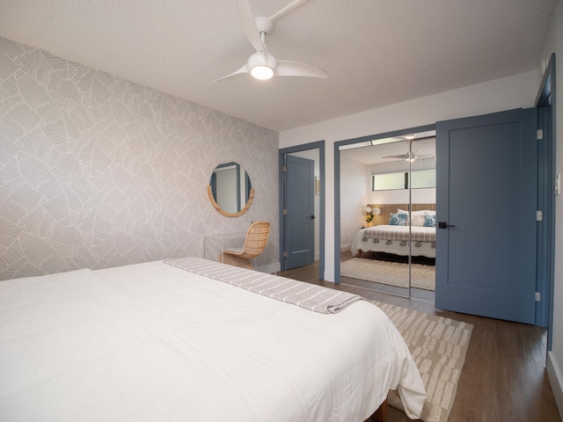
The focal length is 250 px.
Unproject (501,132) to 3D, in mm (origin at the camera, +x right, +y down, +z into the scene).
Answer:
(2250, -804, 2572)

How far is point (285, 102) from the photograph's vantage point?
3.29 metres

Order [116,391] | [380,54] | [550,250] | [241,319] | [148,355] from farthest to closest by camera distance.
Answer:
[380,54] → [550,250] → [241,319] → [148,355] → [116,391]

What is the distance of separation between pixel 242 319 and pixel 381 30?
2266mm

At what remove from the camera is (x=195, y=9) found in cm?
175

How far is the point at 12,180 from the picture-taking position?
6.87 feet

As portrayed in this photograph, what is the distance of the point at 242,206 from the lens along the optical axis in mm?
3967

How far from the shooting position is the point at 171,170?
313cm

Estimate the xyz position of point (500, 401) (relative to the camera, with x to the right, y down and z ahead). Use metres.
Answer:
(1.32, 1.15, 1.52)

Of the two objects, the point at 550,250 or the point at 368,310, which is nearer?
the point at 368,310

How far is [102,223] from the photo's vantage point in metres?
2.56

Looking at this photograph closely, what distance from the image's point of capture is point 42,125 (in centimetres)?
224

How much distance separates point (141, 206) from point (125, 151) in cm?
61

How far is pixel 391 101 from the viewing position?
3.26 m

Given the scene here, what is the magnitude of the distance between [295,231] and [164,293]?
341 centimetres

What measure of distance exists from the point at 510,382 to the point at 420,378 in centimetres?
95

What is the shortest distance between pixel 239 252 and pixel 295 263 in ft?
5.50

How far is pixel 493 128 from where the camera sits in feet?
8.57

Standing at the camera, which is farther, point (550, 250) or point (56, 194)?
point (56, 194)

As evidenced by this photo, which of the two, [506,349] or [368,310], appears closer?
[368,310]

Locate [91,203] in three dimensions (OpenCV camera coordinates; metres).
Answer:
(-1.88, -0.07, 2.49)

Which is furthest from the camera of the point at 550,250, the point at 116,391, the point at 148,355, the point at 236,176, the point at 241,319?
the point at 236,176

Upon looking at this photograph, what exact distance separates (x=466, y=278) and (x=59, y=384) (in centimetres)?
338
